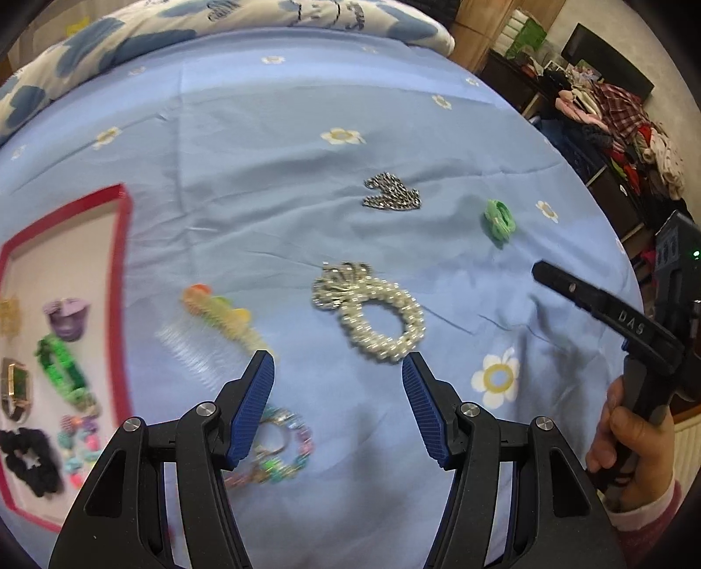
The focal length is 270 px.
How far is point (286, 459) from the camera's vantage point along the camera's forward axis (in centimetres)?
13.7

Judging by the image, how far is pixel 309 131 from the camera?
0.278 meters

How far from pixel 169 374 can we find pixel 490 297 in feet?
0.871

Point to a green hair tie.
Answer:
(499, 219)

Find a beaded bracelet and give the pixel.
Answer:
(280,447)

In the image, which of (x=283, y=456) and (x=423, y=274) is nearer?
(x=283, y=456)

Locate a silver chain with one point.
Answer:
(391, 197)

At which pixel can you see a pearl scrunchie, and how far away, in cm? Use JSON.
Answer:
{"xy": [376, 315], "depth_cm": 19.3}

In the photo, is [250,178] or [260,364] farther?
[250,178]

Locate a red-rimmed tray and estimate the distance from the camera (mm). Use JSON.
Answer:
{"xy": [117, 271], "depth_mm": 152}

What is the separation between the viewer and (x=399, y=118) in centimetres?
33.8

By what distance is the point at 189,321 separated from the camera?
0.541 ft

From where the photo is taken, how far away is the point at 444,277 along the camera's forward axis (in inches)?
8.71

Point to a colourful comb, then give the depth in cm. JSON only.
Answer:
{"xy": [214, 317], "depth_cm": 16.8}

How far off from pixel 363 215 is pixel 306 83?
29.2cm

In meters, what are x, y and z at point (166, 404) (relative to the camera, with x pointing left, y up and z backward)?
(0.110, -0.075, -0.136)

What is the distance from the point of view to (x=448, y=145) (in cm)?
33.5

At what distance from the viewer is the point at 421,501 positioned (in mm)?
131

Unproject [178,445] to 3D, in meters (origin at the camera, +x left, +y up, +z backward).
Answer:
(0.043, -0.043, -0.055)

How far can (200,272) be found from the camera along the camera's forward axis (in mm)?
183

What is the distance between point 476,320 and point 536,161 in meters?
0.455

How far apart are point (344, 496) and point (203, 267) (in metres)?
0.186

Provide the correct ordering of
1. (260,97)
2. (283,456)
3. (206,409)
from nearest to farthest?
1. (206,409)
2. (283,456)
3. (260,97)
